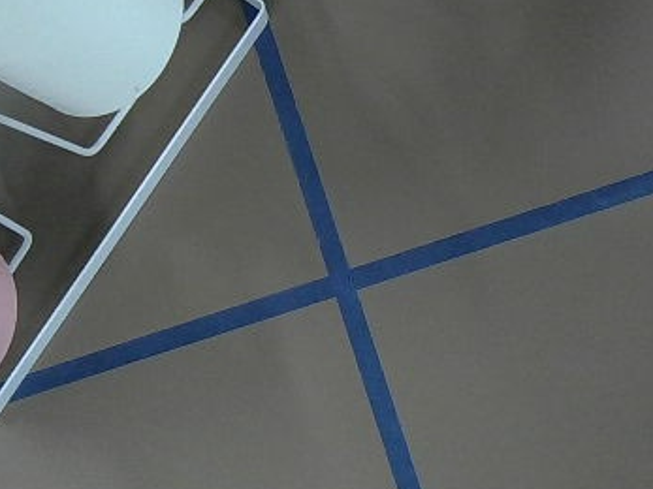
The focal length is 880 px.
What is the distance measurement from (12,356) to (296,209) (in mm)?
147

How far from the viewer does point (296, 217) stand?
1.306 ft

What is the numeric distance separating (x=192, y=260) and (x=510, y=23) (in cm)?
18.0

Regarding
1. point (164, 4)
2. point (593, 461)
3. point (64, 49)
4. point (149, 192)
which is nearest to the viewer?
point (64, 49)

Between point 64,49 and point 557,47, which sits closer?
point 64,49

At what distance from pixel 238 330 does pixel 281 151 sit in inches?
3.30

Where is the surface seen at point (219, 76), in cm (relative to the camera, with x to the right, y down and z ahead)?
(-4.9, -7.7, 40.4)

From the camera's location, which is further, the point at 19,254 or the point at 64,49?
the point at 19,254

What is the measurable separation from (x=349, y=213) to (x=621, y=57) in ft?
0.460

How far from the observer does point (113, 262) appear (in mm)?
401

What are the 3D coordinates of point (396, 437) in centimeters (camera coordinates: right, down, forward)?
(3.1, 8.5, 38.4)

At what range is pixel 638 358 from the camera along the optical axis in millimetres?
381

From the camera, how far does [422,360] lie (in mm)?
387

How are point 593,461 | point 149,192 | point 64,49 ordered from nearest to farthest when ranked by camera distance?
point 64,49
point 593,461
point 149,192

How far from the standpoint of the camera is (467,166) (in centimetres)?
39.5

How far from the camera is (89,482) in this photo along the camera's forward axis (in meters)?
0.391

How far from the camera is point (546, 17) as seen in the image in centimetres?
40.0

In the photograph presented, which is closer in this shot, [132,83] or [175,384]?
[132,83]

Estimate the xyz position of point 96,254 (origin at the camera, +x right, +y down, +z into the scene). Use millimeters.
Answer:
(-105, 5, 399)

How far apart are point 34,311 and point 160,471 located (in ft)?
0.307

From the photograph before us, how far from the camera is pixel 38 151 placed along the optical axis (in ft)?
1.341

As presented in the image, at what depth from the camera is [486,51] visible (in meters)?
0.400

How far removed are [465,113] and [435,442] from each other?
0.148 meters
